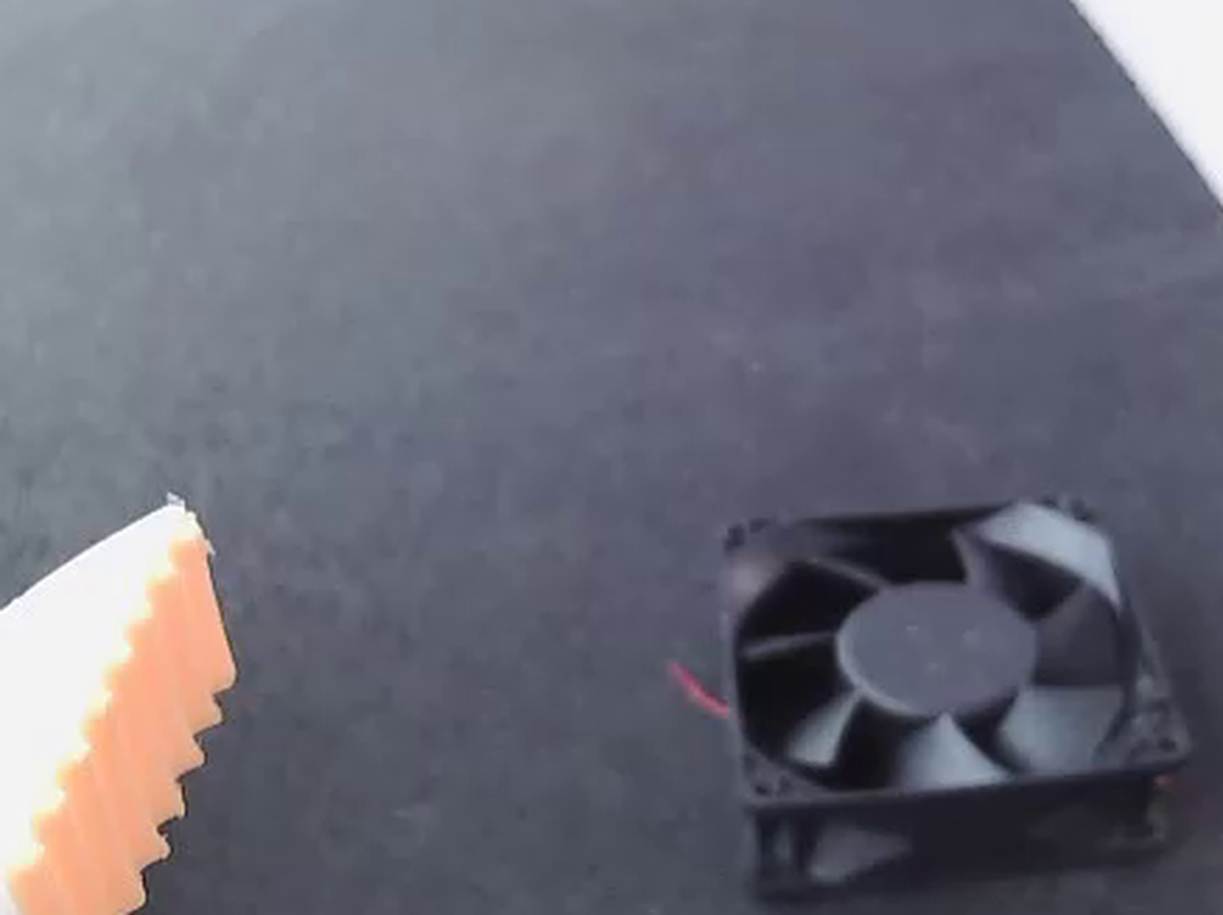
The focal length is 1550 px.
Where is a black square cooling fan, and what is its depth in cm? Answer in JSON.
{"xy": [952, 681], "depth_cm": 31.9}
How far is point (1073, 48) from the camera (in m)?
0.712
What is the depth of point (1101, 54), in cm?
70.8
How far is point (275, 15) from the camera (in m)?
0.782
